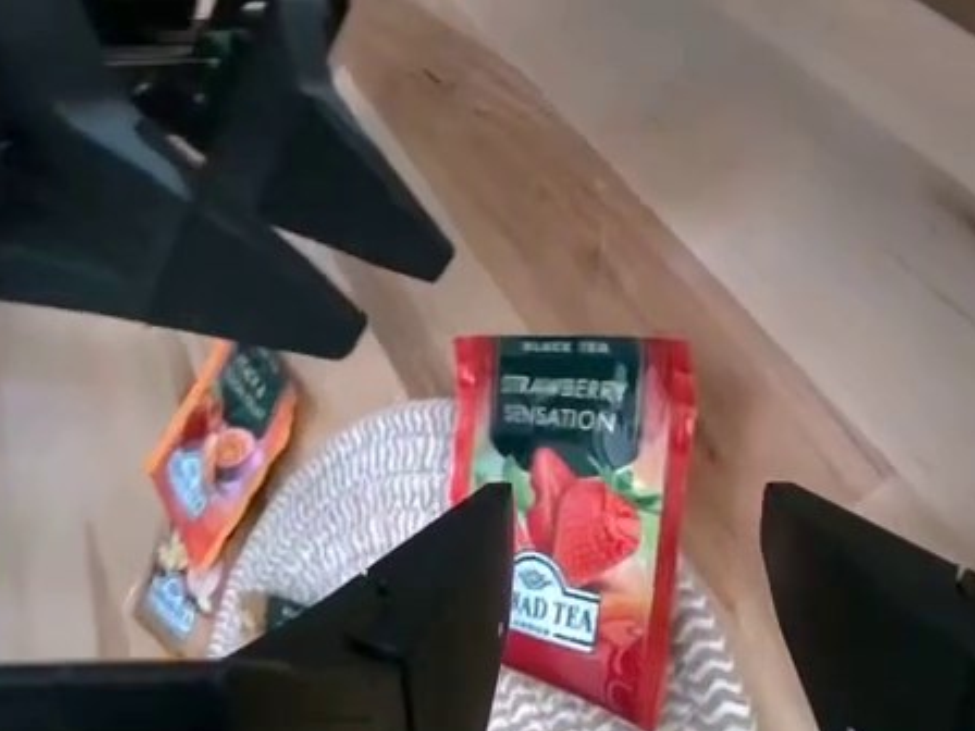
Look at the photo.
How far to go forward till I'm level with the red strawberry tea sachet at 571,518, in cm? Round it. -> 3 cm
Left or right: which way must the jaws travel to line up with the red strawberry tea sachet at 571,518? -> left
